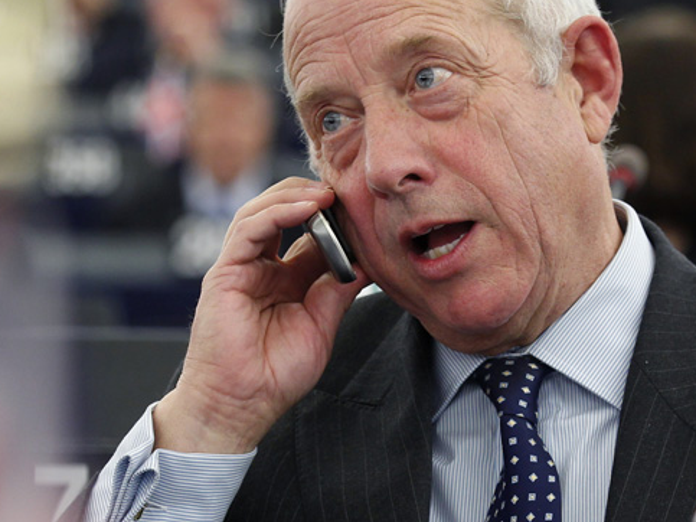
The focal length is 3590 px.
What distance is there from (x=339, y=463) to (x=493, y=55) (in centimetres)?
48

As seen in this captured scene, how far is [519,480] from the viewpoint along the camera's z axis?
358 centimetres

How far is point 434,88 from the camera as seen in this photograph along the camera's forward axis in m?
3.64

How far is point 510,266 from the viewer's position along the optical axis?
3647 mm

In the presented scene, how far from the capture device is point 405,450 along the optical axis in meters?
3.76

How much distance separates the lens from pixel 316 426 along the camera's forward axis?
3924 mm

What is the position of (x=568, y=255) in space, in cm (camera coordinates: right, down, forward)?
(23, -1, 377)

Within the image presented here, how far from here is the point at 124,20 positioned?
53.1 ft

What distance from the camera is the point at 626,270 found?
12.7 ft

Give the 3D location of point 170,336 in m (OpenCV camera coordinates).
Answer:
(-0.26, 0.11, 5.26)

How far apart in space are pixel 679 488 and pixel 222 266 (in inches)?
22.8

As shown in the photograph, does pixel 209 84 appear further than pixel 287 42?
Yes

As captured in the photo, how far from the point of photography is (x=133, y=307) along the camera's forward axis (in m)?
10.6

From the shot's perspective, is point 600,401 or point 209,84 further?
point 209,84

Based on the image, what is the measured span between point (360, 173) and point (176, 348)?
150 centimetres

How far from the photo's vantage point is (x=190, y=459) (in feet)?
11.8

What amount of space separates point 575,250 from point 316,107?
313 millimetres

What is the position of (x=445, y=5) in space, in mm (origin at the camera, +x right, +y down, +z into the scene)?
(100, -261, 3657)

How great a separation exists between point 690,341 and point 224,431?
495 millimetres

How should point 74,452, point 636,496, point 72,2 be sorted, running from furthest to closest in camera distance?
point 72,2
point 74,452
point 636,496

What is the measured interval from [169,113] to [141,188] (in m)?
2.33

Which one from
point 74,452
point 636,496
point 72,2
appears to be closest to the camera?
point 636,496

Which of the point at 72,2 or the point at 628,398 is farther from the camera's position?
the point at 72,2
